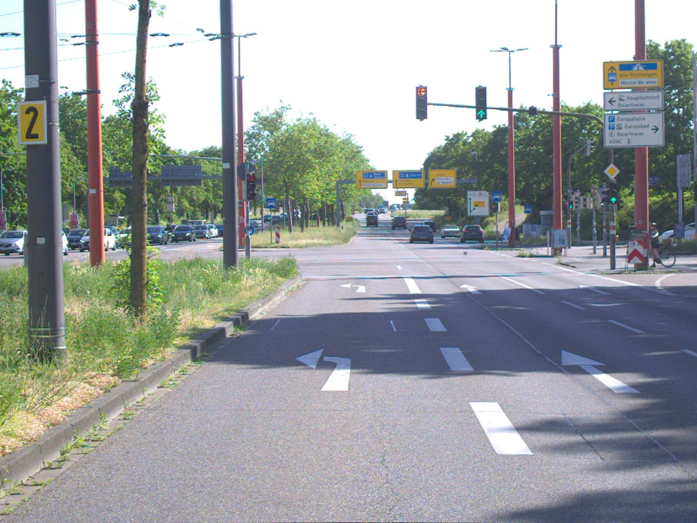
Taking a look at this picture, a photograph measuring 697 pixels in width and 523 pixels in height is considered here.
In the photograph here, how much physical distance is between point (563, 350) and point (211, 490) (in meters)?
10.9

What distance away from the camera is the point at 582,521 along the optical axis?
7.87 metres

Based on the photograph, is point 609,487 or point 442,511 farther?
point 609,487

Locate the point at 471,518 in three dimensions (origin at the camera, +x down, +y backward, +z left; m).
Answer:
(1.37, -8.00, -0.66)

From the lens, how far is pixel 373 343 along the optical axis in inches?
773

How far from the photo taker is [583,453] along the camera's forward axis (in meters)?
10.3

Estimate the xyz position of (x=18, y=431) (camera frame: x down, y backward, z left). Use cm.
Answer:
(107, -944, 209)

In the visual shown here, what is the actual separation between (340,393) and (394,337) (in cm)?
700

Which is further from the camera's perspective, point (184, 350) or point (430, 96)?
point (430, 96)

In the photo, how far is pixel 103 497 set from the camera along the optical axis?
8.58 m

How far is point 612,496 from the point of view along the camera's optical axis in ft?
28.8

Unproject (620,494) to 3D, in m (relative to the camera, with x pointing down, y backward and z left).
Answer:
(1.36, -8.78, -1.60)

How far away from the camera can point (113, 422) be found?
1137 centimetres

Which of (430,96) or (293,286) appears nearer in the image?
(293,286)

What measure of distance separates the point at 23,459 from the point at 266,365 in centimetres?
761

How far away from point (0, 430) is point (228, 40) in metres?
23.6

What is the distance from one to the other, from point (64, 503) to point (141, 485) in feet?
2.47

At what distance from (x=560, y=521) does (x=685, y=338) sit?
45.4ft

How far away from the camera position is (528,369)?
54.5 feet

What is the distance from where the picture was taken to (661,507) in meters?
8.46

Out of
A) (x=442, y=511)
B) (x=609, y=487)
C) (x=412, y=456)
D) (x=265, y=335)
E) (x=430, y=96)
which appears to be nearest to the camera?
(x=442, y=511)

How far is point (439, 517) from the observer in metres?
8.07

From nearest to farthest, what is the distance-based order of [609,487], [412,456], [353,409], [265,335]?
[609,487]
[412,456]
[353,409]
[265,335]
